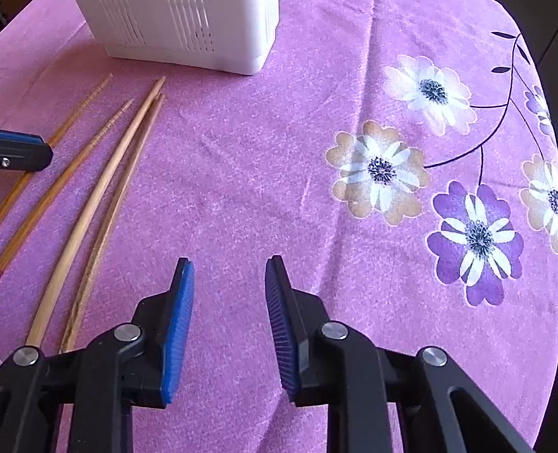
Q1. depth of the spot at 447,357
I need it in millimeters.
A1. ~74 millimeters

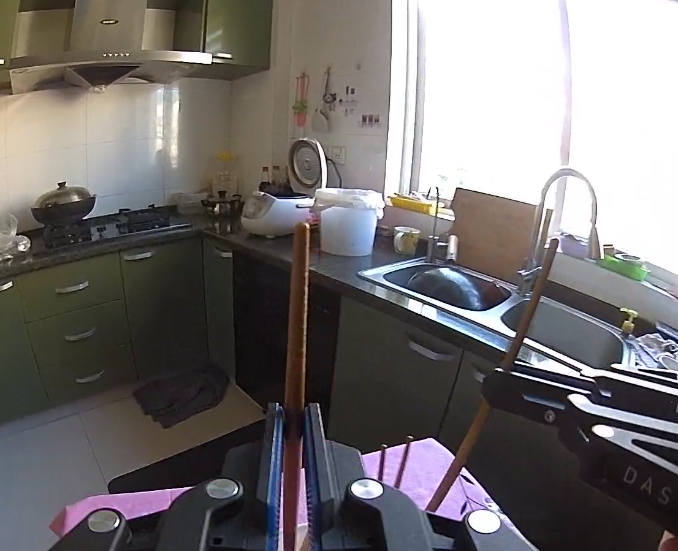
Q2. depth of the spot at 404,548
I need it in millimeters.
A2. ~57 millimeters

